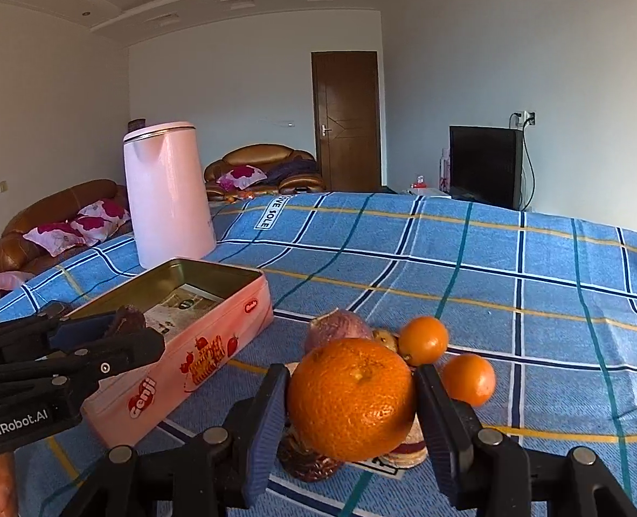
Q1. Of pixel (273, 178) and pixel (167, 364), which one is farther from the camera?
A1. Pixel (273, 178)

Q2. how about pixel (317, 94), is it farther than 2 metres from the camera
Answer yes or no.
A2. Yes

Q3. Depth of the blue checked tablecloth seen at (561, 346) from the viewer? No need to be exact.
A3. 0.2 metres

